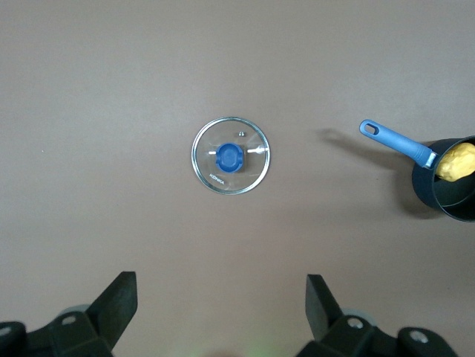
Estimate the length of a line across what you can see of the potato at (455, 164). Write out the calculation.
True size ≈ 7.2 cm
Opposite edges: (455, 146), (455, 181)
Size in pixels = 181 - 146 = 35 px
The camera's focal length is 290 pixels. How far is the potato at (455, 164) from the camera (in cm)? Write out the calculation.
Distance from the camera = focal length · true size / size in pixels = 290 · 7.2 / 35 = 59.7 cm
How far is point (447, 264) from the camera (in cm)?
66.6
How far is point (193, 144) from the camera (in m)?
0.638
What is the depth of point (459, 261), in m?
0.664
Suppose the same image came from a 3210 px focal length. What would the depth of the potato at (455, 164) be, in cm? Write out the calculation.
Distance from the camera = focal length · true size / size in pixels = 3210 · 7.2 / 35 = 660.3 cm
